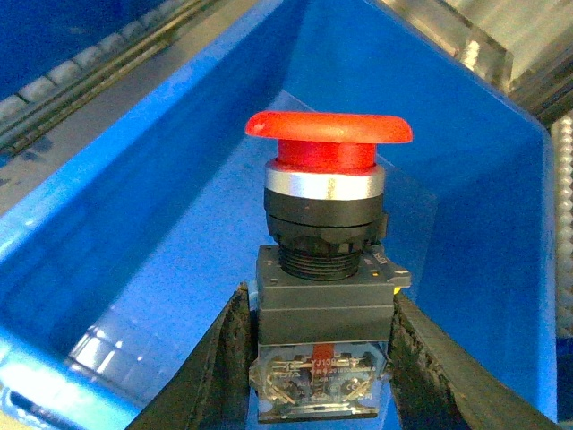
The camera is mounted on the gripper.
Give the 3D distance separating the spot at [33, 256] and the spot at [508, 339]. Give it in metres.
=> 0.341 m
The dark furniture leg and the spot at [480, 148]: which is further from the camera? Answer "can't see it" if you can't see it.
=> can't see it
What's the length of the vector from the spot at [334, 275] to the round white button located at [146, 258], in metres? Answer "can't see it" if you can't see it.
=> can't see it
